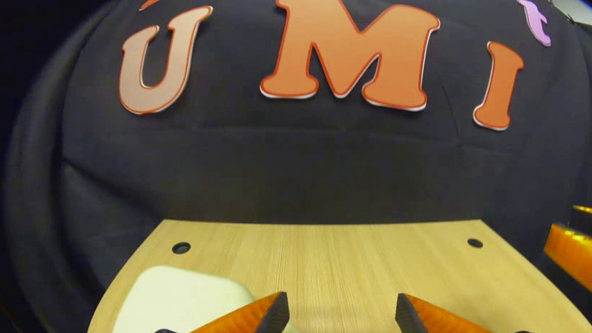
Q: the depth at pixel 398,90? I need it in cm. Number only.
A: 46
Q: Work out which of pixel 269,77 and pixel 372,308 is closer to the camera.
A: pixel 372,308
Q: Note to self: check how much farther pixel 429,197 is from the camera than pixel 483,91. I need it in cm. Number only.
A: 16
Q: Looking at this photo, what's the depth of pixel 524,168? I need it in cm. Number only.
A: 50
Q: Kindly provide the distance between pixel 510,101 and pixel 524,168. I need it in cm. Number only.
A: 31
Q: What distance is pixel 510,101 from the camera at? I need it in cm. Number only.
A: 42
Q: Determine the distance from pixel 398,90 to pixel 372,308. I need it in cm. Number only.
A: 54
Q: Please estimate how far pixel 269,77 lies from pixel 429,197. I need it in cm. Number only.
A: 57
